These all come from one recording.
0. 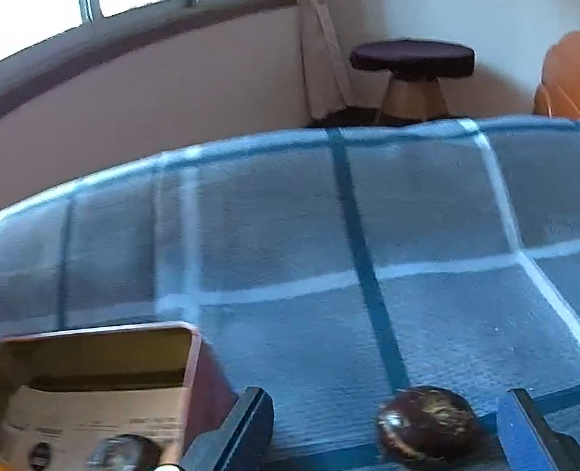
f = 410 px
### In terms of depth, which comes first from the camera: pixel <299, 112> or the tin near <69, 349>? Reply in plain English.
In the depth comparison of pixel <299, 112> and the tin near <69, 349>, the closer one is the tin near <69, 349>.

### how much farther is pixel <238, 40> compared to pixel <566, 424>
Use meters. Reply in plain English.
Relative to the camera, pixel <238, 40> is deeper than pixel <566, 424> by 1.58 m.

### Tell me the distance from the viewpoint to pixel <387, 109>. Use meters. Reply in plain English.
The camera is separated from pixel <387, 109> by 1.96 m.

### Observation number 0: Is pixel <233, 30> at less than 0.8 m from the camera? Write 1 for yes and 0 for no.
0

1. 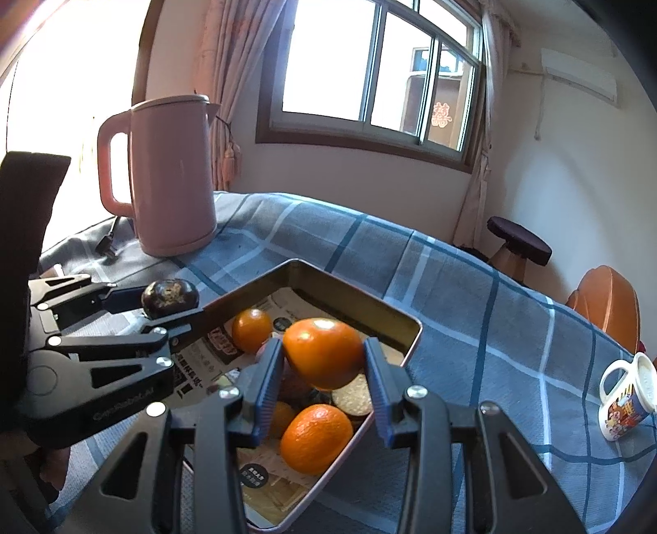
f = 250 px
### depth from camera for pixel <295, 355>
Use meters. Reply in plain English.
The camera is separated from pixel <295, 355> by 0.11 m.

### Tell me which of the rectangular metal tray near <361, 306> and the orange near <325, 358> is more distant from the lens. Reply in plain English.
In this photo, of the rectangular metal tray near <361, 306> and the orange near <325, 358>, the more distant one is the rectangular metal tray.

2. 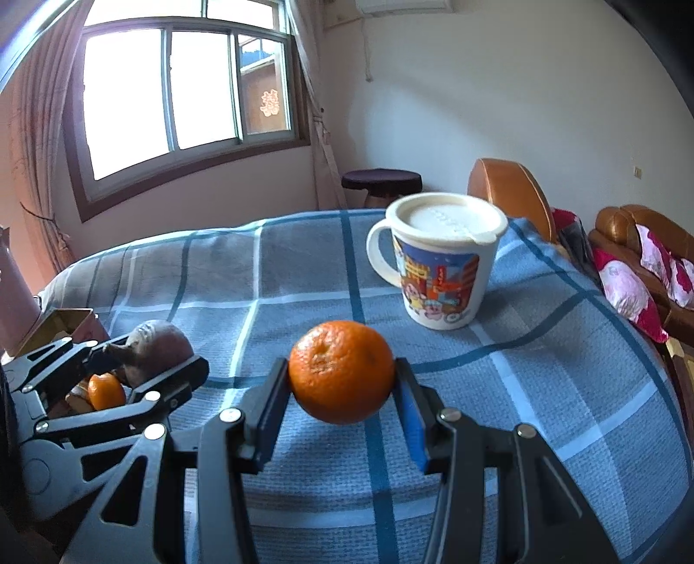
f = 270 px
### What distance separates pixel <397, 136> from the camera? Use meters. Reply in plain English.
Measured from the camera, pixel <397, 136> is 1.97 m away.

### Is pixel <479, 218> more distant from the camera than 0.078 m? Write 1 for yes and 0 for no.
1

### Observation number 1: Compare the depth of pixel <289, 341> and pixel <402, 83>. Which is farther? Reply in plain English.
From the camera's viewpoint, the farther of pixel <289, 341> and pixel <402, 83> is pixel <402, 83>.

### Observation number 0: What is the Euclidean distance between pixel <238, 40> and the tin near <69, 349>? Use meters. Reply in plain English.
From pixel <238, 40> to the tin near <69, 349> it is 1.80 m.

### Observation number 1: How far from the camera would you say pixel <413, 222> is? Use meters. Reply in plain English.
Pixel <413, 222> sits 1.77 m from the camera.

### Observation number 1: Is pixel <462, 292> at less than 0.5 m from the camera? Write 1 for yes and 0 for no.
1

